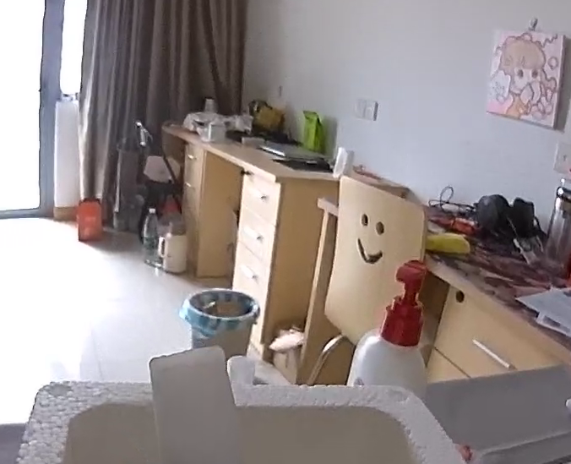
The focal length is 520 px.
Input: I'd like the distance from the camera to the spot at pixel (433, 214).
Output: 155.6 centimeters.
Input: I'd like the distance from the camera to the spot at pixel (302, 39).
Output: 290.4 centimeters.
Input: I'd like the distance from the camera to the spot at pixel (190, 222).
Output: 282.3 centimeters.
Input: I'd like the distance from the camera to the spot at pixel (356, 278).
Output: 135.3 centimeters.
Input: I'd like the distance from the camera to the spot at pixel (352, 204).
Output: 136.2 centimeters.
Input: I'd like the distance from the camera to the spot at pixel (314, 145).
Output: 265.8 centimeters.
